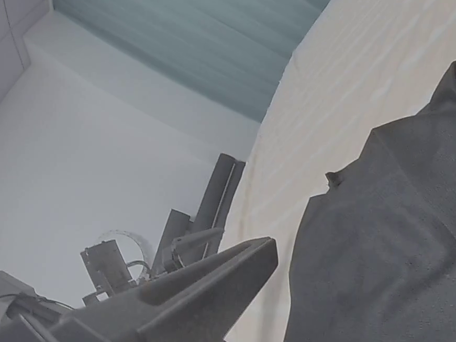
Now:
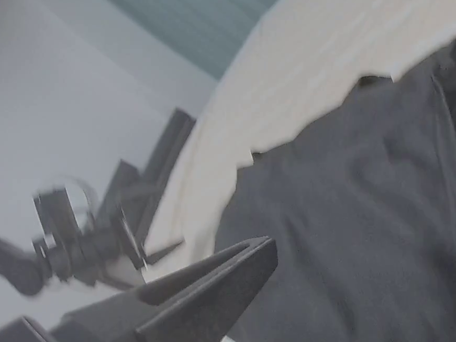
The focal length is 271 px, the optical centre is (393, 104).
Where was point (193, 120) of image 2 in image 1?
[241, 162]
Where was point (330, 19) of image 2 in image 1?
[377, 32]
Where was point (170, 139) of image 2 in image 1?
[220, 184]
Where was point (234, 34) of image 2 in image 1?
[268, 75]
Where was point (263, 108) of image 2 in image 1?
[321, 133]
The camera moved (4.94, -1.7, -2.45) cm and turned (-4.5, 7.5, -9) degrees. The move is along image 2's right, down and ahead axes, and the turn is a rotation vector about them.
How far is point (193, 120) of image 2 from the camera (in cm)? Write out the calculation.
In image 1: (241, 162)
Lens distortion: too large to triangulate
Estimated depth ≈ 211.5 cm
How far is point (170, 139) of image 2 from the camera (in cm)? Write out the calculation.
In image 1: (220, 184)
Lens distortion: too large to triangulate
Estimated depth ≈ 191.7 cm
